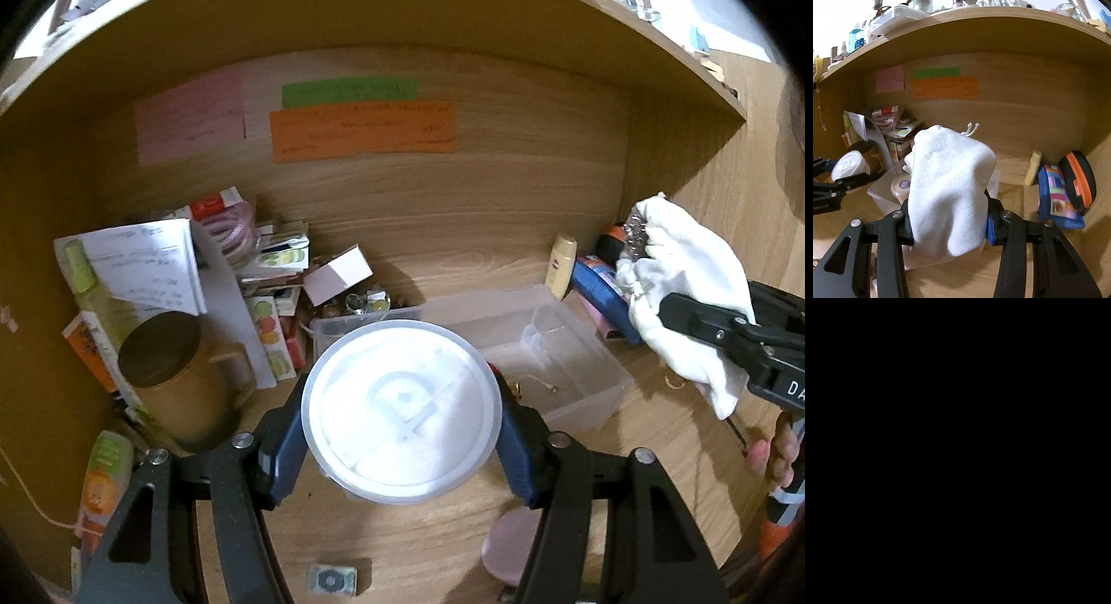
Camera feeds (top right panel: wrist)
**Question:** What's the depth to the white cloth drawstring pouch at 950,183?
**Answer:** Approximately 3.3 in

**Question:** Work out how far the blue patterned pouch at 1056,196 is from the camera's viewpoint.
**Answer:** Approximately 9.4 in

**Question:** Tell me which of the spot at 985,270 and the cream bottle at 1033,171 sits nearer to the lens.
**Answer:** The spot at 985,270

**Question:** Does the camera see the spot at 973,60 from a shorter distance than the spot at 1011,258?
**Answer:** No

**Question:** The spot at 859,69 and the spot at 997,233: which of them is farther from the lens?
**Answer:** The spot at 859,69

